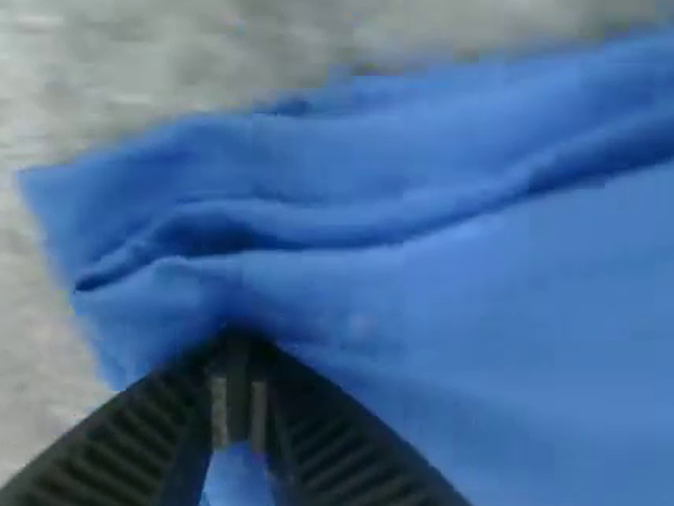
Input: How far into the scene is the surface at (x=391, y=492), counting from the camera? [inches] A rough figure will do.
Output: Roughly 4 inches.
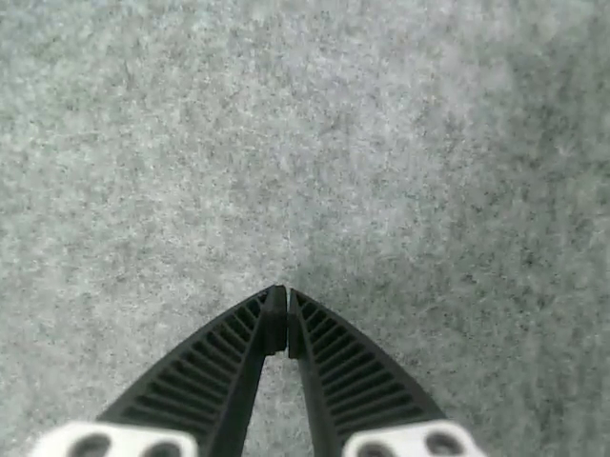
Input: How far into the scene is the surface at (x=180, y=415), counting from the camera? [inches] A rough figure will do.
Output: Roughly 3 inches.
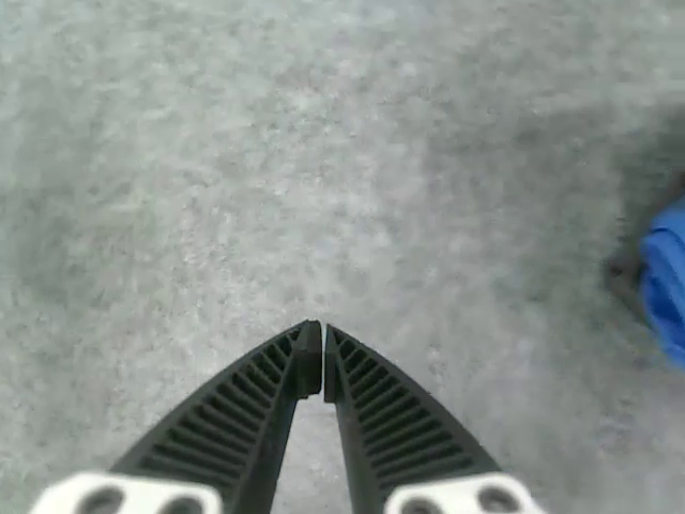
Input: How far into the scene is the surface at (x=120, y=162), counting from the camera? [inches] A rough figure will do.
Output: Roughly 10 inches.
